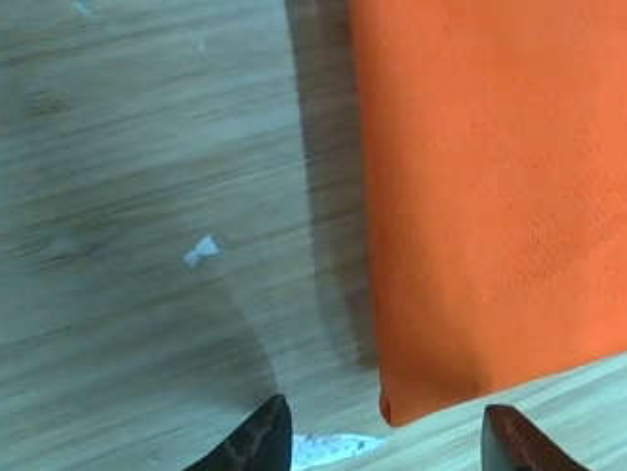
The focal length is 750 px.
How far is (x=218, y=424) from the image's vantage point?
149mm

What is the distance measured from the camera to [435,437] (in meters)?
0.172

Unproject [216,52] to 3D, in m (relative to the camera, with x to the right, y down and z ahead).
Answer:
(-0.014, -0.028, 0.122)

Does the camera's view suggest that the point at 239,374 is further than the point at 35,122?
Yes

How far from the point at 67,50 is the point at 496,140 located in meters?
0.072

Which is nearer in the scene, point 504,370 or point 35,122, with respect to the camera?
point 35,122

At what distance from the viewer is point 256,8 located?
12.1 cm

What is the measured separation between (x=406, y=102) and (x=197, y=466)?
68mm

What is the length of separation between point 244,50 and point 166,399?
0.213ft

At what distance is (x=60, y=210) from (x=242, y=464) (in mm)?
49

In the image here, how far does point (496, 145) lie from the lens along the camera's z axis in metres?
0.136

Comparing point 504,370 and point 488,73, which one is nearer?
point 488,73

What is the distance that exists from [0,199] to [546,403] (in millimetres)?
131

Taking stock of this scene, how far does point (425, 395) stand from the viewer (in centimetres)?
15.5

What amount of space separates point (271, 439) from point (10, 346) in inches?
1.80

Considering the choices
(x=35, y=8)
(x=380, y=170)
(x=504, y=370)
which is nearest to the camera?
(x=35, y=8)

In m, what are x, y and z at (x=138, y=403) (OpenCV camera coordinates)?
(-0.032, 0.031, 0.141)

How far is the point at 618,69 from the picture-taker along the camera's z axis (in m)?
0.139

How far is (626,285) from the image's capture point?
0.527ft

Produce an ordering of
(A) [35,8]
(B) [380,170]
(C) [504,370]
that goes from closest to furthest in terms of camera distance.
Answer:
(A) [35,8]
(B) [380,170]
(C) [504,370]

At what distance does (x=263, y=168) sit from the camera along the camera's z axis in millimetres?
132

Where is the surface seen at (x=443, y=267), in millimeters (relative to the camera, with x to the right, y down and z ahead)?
(25, 6, 143)

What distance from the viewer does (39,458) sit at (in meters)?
0.138
